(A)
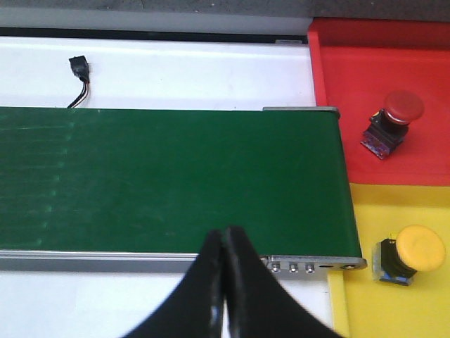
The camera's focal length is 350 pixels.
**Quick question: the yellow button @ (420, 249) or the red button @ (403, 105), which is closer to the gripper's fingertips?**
the yellow button

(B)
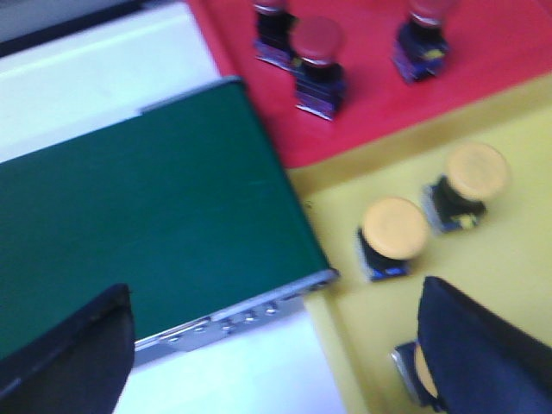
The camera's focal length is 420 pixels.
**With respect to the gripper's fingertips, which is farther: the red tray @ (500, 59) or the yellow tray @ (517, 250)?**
the red tray

